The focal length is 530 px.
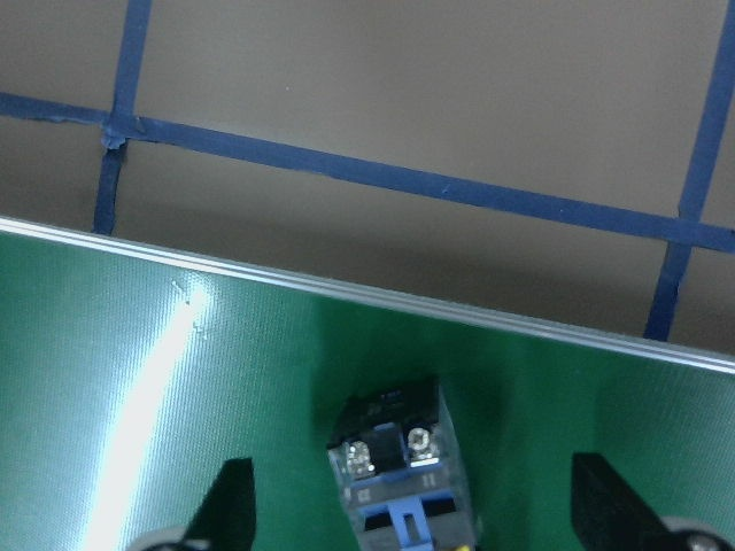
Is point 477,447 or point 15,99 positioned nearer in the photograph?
point 477,447

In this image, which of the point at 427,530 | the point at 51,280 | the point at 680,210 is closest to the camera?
the point at 427,530

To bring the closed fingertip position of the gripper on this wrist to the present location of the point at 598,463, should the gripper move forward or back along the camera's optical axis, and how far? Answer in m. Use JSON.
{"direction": "back", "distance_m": 0.023}

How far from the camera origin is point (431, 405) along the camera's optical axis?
0.495ft

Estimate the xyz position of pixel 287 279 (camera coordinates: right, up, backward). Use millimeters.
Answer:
(-26, -1, -167)

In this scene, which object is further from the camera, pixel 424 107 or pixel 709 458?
pixel 424 107

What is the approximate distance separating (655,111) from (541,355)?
12.3 centimetres

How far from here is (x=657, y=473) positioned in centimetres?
16.4

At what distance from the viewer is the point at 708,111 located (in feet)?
0.705

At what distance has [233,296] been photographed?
0.549 ft

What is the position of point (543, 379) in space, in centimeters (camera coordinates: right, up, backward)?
(5.3, -3.2, -16.3)

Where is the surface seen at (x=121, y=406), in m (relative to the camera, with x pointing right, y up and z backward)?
(-0.081, -0.043, -0.174)

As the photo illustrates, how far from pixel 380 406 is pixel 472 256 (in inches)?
3.64

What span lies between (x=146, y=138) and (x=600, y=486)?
0.214 meters

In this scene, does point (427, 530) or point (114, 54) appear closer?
point (427, 530)

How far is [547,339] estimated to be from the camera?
16.0cm

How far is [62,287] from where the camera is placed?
0.171 meters

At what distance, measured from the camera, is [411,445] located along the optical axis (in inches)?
5.75

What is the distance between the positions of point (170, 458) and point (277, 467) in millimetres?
35

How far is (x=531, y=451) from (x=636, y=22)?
17.3 centimetres

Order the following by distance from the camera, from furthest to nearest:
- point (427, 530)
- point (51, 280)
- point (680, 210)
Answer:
point (680, 210) > point (51, 280) > point (427, 530)

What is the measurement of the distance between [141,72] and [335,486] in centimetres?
18.6

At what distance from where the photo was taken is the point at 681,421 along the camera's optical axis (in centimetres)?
16.2

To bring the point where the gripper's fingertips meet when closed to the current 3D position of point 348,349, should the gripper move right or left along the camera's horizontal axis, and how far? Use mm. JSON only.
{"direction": "left", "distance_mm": 18}

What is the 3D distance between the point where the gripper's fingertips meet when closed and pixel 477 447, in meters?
0.023

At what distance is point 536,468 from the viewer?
0.166 m

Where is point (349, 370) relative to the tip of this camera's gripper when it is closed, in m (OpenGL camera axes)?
(-0.018, 0.028, -0.007)
